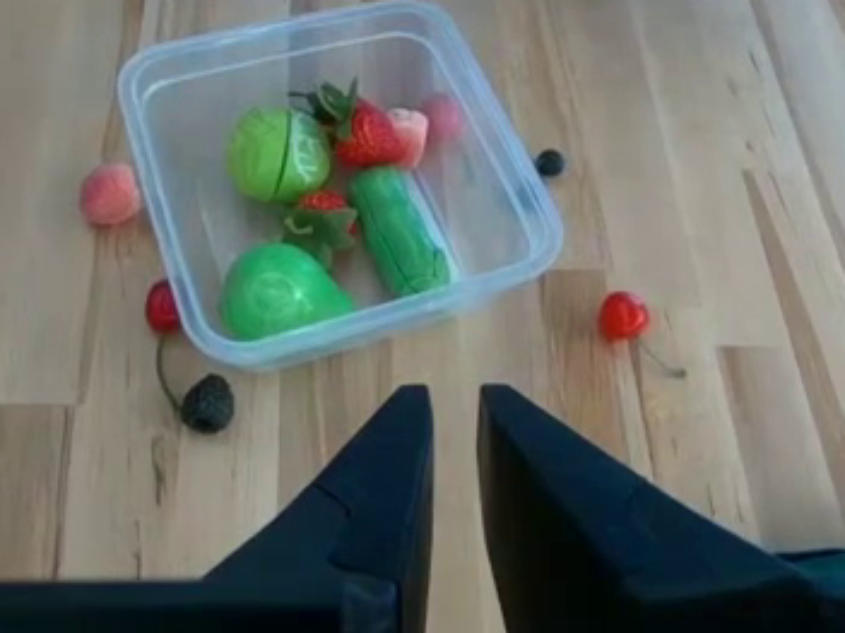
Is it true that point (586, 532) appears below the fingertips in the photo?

yes

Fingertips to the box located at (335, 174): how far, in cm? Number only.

32

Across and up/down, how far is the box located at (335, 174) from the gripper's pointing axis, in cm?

4 to the left, 4 down

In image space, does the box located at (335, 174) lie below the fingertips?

no

